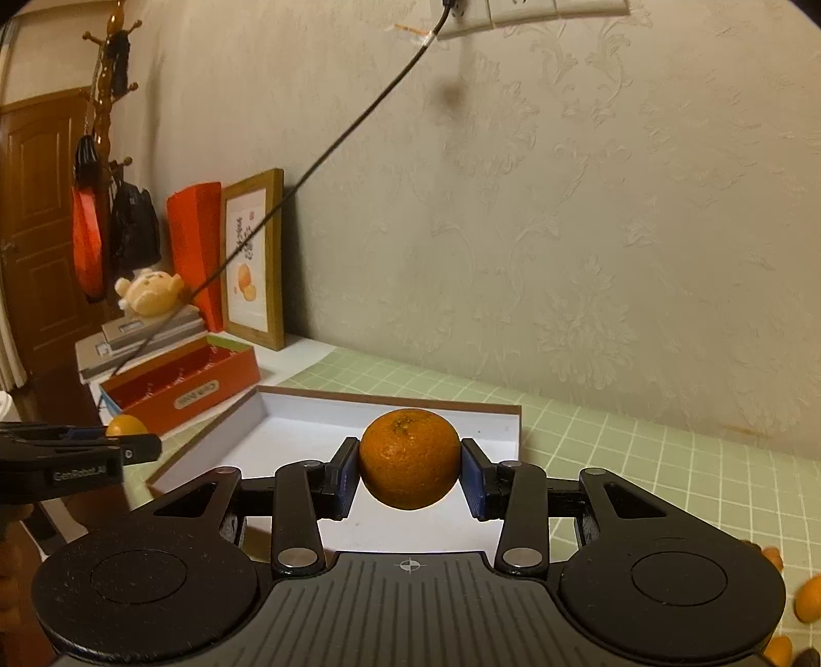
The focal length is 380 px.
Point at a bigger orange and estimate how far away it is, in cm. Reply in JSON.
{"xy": [409, 450], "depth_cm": 11.9}
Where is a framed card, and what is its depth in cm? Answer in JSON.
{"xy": [252, 278], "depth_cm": 71.0}
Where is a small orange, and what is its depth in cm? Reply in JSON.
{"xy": [123, 425], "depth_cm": 20.2}
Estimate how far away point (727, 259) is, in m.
0.294
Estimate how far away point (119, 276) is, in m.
0.975
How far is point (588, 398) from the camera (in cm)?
45.6
